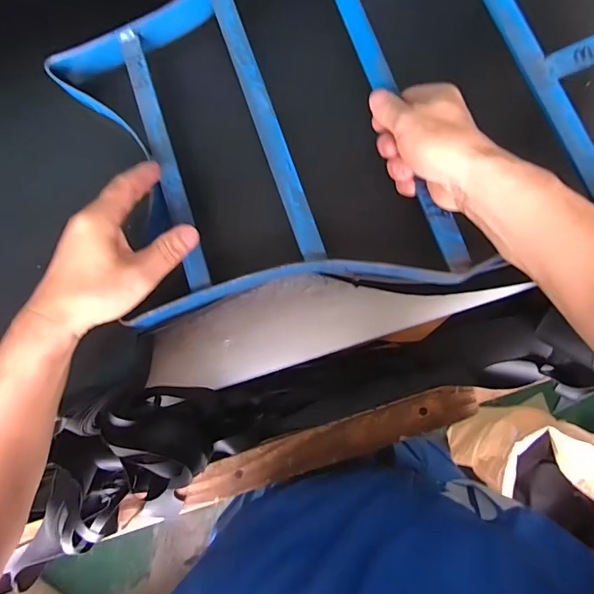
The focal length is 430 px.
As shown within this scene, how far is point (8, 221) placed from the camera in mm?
845

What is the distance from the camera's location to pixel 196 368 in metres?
0.435

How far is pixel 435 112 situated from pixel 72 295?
29.4 centimetres

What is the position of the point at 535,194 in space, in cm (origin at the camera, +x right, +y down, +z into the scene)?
(15.9, -6.8, 28.1)

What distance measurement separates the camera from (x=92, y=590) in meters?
1.451

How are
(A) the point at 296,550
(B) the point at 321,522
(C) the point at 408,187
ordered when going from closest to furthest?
(A) the point at 296,550, (B) the point at 321,522, (C) the point at 408,187

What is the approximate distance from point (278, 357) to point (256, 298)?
2.56 inches

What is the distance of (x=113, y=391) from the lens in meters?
0.392

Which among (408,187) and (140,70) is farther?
(140,70)

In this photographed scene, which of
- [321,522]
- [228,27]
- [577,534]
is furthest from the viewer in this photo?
[577,534]

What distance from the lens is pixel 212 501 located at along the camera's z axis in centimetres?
43.1

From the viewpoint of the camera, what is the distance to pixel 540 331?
41.4 cm

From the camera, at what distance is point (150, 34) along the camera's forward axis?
1.430 ft

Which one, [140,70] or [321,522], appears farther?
[140,70]

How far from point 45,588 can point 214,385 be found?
135.1 cm

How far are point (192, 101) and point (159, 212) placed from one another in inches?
6.76

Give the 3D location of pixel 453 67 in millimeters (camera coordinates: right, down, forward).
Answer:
(193, -282, 522)

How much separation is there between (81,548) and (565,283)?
1.551 feet

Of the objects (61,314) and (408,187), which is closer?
(61,314)

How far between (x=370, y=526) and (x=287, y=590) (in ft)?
0.280

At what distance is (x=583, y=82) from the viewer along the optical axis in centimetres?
41.4

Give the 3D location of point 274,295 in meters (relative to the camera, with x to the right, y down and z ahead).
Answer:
(-0.022, -0.001, 0.446)

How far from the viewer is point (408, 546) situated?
28.6 centimetres
